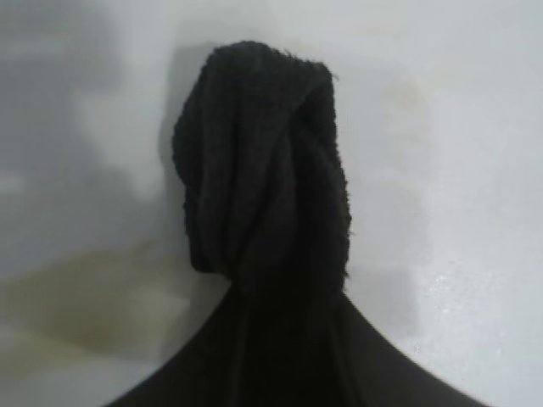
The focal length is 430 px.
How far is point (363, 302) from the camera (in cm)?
13.0
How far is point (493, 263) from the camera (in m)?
0.14
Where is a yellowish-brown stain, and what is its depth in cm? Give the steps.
Position in the image: (97, 304)
Opposite edges: (86, 252), (101, 357)
Size in pixels = √((101 - 86)² + (357 - 252)²) = 106 px
True size ≈ 2.9 cm
Distance from the camera = focal length · true size / size in pixels = 430 · 2.9 / 106 = 11.8 cm
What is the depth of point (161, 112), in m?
0.12
